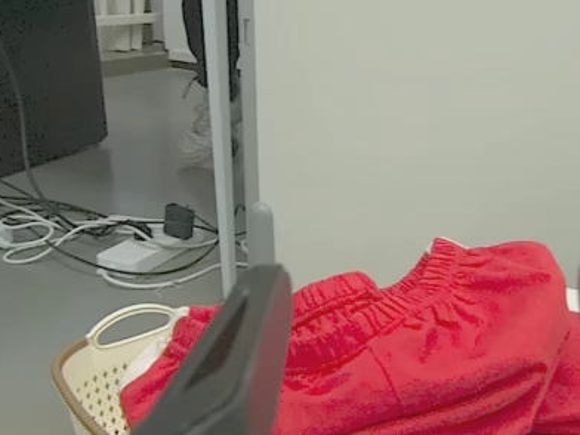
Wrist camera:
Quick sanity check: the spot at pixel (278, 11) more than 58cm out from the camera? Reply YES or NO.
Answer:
YES
